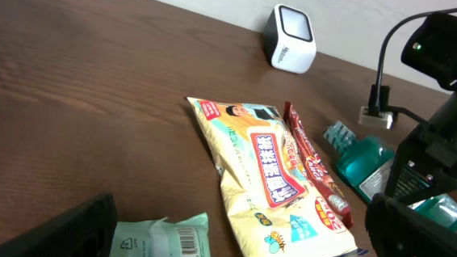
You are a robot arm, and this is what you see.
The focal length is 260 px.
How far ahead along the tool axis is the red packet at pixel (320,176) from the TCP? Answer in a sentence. The approach-axis offset between the TCP and the red packet at pixel (320,176) is 17.0 centimeters.
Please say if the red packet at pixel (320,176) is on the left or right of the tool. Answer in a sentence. Aligning the TCP with the red packet at pixel (320,176) requires a shift to the right.
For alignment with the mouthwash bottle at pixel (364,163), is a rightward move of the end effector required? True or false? true
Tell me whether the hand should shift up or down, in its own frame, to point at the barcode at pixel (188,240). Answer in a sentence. In the gripper's own frame, pointing straight at the barcode at pixel (188,240) requires the gripper to move down.
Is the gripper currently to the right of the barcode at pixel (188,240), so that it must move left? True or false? true
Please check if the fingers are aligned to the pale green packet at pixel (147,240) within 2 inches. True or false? false
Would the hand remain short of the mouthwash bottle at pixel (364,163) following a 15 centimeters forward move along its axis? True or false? true
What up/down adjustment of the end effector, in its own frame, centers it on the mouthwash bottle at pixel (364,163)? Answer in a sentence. The up/down offset of the mouthwash bottle at pixel (364,163) from the tool axis, in the gripper frame, is 12.9 centimeters down.
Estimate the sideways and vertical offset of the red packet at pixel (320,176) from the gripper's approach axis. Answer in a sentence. Aligning the claw with the red packet at pixel (320,176) in gripper coordinates takes 9.3 centimeters right and 12.5 centimeters down.
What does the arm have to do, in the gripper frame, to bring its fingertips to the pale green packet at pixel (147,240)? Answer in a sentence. In the gripper's frame, the offset from the fingertips to the pale green packet at pixel (147,240) is 6.7 centimeters left, 9.3 centimeters down and 5.9 centimeters forward.
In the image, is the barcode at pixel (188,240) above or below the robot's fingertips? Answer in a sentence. In the image, the barcode at pixel (188,240) is below the robot's fingertips.
